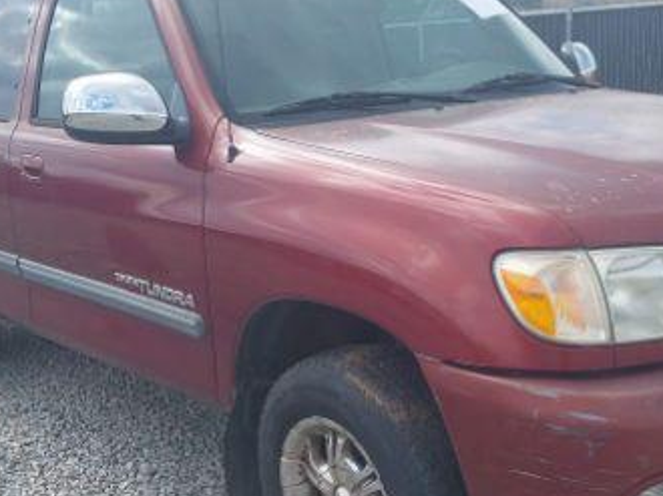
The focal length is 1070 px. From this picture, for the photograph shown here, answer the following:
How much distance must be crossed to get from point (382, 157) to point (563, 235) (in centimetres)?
64

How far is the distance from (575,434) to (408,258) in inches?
22.7

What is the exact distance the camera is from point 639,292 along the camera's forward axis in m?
2.35

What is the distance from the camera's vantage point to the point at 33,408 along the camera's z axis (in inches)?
198

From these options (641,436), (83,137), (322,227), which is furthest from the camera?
(83,137)

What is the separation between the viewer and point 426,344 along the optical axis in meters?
2.47

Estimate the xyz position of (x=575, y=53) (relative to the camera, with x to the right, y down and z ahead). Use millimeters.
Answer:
(1027, -816, 4513)

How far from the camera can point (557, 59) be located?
172 inches

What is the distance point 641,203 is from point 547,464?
65 centimetres

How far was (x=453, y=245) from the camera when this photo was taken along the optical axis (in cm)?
245

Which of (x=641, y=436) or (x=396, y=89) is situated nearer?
(x=641, y=436)

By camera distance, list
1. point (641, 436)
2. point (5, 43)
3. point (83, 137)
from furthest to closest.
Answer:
point (5, 43) > point (83, 137) > point (641, 436)

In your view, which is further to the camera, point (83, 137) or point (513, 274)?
point (83, 137)

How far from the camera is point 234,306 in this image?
3121 mm

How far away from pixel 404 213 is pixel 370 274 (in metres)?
0.17

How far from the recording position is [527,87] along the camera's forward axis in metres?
3.92

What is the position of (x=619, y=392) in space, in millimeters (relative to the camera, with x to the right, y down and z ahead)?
(622, 311, 2257)

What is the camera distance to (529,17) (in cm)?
1469

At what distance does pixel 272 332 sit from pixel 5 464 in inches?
71.4

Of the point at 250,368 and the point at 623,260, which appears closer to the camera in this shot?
the point at 623,260

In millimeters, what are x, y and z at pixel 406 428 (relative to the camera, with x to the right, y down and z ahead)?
(184, 442, 2579)

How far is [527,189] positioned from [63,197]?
1.95 metres

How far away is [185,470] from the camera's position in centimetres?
417
